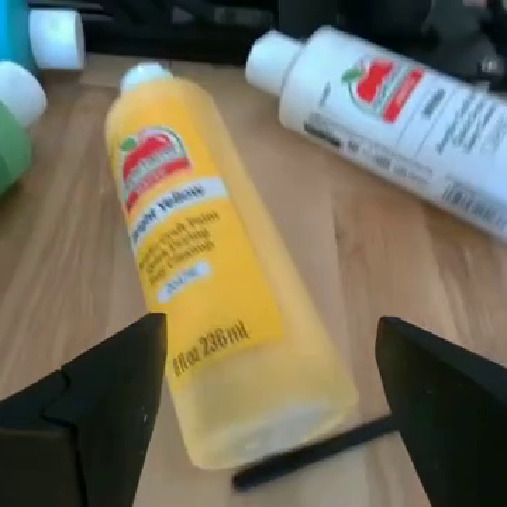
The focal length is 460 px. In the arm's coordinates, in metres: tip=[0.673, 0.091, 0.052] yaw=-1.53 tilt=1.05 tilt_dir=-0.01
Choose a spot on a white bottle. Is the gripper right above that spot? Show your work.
White bottle: pixel (434, 134)
Going straight down, the gripper lands at: (246, 416)
Error right in the picture ≈ 0.074 m
Error up in the picture ≈ 0.102 m
Picture right, in the arm's axes = (cos(yaw), sin(yaw)) = (cos(-1.53), sin(-1.53)) = (0.041, -0.999)
Picture up, in the arm's axes = (-sin(yaw), cos(yaw)) = (0.999, 0.041)
Move = error right × picture right + error up × picture up = 0.074 × (0.041, -0.999) + 0.102 × (0.999, 0.041) = (0.105, -0.070) m
Goal = tip + move = (0.673, 0.091) + (0.105, -0.070) = (0.778, 0.021) m
Distance to move = √(0.105² + (-0.070)²) = 0.126 m
Lined up (within 0.02 m)? 0.126 ≥ 0.02, so no
